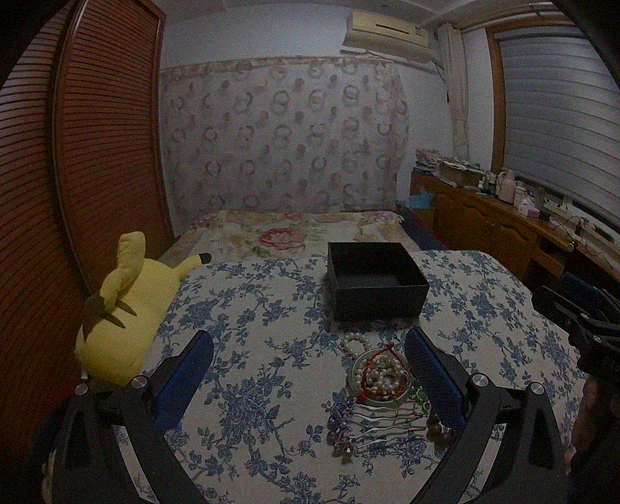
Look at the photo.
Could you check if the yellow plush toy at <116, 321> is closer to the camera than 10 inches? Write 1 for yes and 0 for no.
0

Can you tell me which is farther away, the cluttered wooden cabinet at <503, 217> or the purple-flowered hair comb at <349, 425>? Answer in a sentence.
I'd go with the cluttered wooden cabinet.

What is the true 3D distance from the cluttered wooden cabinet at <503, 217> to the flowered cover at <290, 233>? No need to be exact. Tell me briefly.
~54 inches

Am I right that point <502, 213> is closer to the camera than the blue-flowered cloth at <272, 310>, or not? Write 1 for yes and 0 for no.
0

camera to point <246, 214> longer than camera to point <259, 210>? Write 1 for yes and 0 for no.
0

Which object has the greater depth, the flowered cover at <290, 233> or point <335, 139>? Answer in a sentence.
That's point <335, 139>.

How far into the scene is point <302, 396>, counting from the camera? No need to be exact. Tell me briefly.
Depth: 9 inches.

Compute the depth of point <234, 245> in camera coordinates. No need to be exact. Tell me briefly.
Depth: 45 inches.

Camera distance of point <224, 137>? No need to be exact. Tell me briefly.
71 inches or so.

